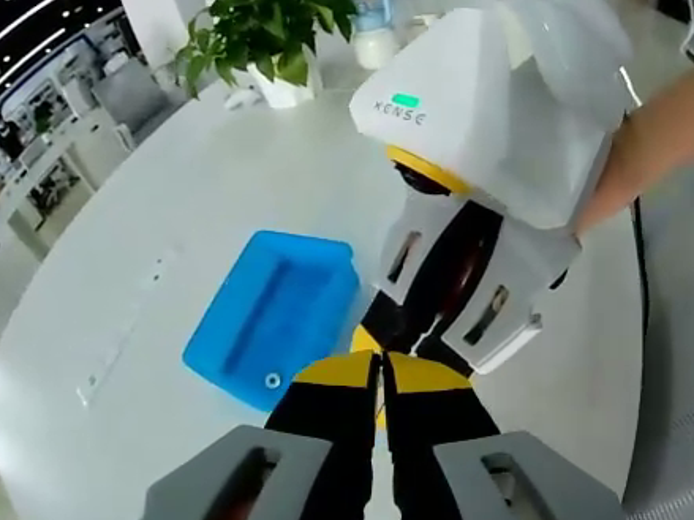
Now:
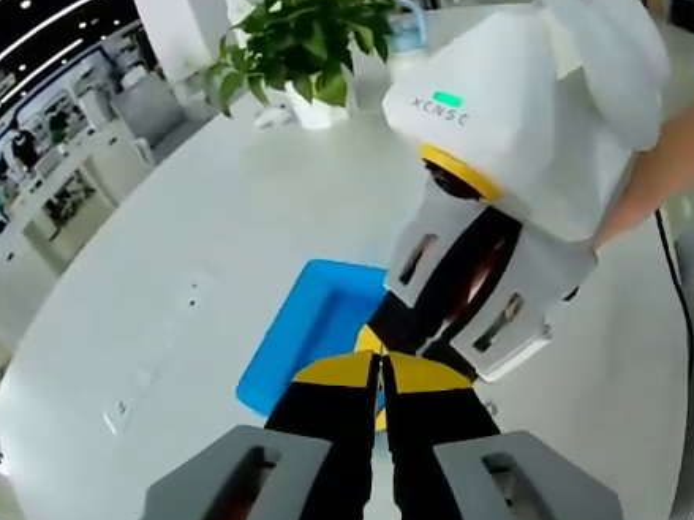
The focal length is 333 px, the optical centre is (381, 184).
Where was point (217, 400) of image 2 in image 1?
[170, 368]
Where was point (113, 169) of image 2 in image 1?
[95, 156]
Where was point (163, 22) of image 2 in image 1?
[145, 9]
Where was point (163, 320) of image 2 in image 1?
[131, 295]
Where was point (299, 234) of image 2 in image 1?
[257, 210]
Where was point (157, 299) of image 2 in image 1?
[126, 276]
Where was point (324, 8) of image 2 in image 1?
out of view
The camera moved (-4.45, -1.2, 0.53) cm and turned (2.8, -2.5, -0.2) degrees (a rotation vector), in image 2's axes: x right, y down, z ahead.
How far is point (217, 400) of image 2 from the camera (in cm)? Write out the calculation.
Match in image 1: (170, 368)
Lens distortion: too large to triangulate
Estimated depth ≈ 27.8 cm
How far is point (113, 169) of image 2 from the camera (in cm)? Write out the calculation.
Match in image 1: (95, 156)
Lens distortion: too large to triangulate
Estimated depth ≈ 186.5 cm
